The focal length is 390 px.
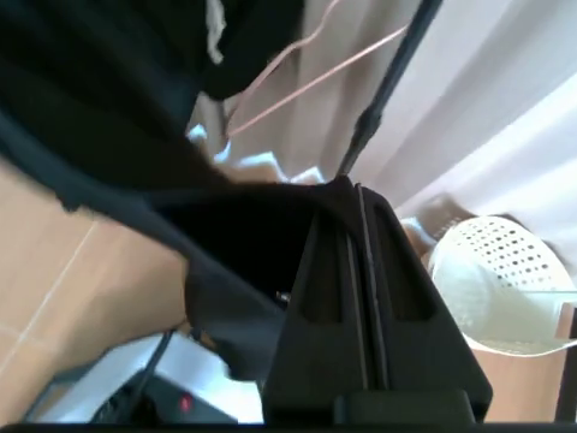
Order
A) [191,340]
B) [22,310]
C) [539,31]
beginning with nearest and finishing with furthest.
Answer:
1. [539,31]
2. [191,340]
3. [22,310]

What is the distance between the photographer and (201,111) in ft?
3.959

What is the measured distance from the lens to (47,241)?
1290mm

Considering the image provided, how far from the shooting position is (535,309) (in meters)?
1.136

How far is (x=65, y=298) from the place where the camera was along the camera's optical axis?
123.6 cm

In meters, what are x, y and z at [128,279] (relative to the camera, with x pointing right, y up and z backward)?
(-0.498, -0.199, -1.280)

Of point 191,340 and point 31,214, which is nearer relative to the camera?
point 191,340

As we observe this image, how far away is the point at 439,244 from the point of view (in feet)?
3.469

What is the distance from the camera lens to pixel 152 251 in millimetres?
1316

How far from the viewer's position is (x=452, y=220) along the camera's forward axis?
1.203m

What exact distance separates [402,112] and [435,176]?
19.5 centimetres

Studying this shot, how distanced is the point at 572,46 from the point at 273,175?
1.019 m

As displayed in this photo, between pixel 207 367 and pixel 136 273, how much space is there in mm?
462

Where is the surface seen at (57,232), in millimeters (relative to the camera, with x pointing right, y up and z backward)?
(-725, -52, -1304)

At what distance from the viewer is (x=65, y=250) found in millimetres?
1287

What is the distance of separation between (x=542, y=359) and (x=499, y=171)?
0.847 meters

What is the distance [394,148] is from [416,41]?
69.1cm

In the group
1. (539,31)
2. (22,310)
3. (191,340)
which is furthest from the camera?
(22,310)

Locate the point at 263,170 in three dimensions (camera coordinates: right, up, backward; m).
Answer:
(-0.081, 0.167, -1.437)

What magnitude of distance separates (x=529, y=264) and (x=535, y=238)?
0.370ft

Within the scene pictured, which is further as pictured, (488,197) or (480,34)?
(488,197)

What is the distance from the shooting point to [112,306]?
1247 millimetres

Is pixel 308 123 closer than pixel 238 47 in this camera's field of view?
No
